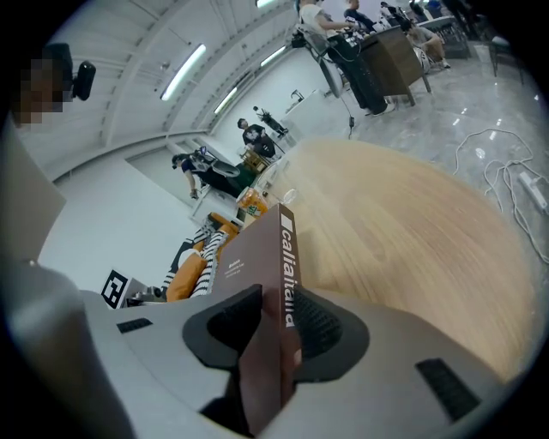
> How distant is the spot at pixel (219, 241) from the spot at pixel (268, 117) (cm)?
517
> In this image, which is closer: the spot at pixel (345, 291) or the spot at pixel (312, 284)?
spot at pixel (345, 291)
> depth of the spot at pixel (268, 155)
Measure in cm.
269
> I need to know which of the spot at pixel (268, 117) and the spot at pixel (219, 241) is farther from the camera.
spot at pixel (268, 117)
